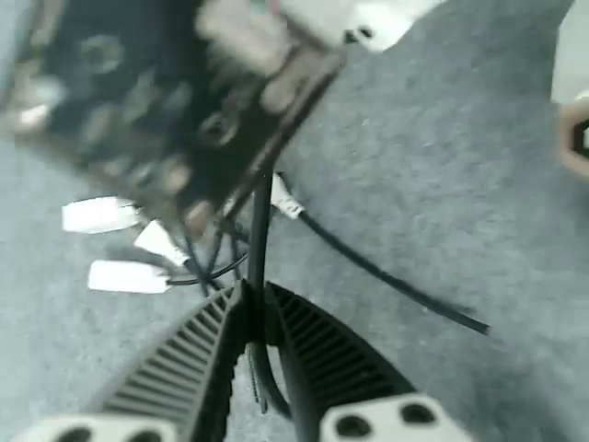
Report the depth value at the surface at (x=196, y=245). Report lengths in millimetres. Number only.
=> 310
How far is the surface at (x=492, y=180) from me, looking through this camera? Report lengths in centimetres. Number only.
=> 23.3
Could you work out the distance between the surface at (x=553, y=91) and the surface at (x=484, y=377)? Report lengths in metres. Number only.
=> 0.158
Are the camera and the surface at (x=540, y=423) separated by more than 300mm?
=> Nope.
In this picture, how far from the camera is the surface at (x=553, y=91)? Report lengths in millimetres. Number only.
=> 217
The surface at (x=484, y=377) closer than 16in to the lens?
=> Yep.
